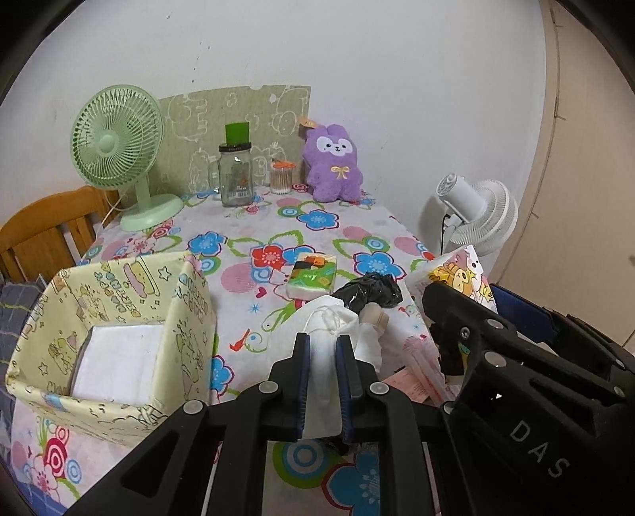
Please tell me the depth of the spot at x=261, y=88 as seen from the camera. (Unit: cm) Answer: 45.1
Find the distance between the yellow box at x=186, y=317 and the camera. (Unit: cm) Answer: 15.5
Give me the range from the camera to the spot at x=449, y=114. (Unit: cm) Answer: 58.2
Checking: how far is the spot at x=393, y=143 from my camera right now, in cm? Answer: 62.5
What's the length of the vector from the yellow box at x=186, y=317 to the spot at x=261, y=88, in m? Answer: 0.574
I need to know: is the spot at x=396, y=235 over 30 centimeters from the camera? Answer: Yes
